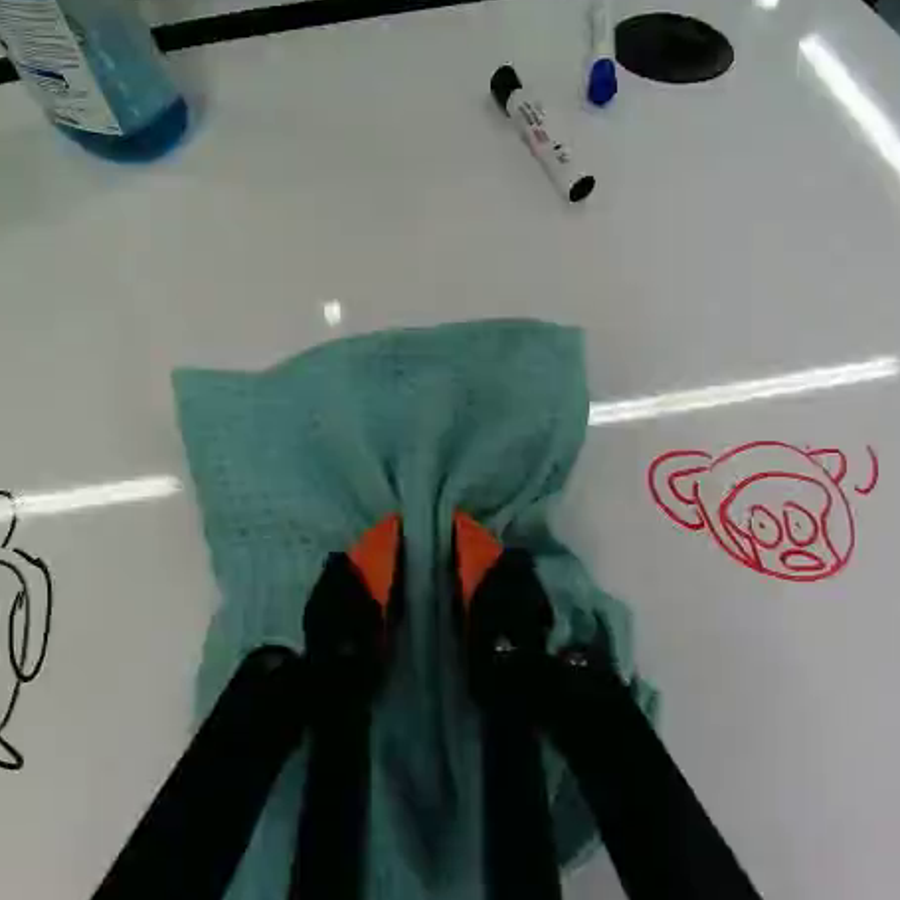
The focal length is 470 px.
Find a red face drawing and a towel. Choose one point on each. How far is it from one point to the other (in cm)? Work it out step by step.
Red face drawing: pixel (784, 523), depth ≈ 20.8 cm
Towel: pixel (366, 404), depth ≈ 20.8 cm
Gap across the image ≈ 19.3 cm
Depth gap = 20.8 − 20.8 = 0.0 cm
Distance = √(gap across the image² + depth gap²) = √(19.3² + 0.0²) = 19.3 cm
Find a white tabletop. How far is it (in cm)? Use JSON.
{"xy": [859, 740], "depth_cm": 17.5}
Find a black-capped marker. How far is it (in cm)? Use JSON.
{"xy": [542, 133], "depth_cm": 28.7}
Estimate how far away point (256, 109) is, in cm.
32.9
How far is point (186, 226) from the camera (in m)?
0.289
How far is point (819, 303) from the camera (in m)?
0.250
